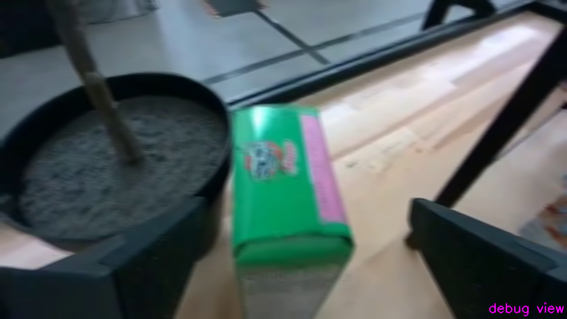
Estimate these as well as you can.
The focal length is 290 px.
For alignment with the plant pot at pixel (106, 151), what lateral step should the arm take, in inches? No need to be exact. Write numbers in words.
five inches to the left

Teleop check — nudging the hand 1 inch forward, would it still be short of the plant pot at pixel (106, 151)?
yep

